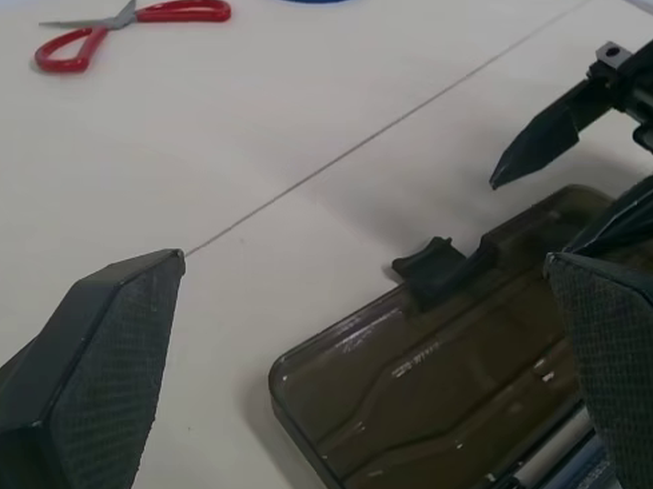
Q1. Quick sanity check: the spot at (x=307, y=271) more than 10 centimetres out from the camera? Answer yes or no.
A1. Yes

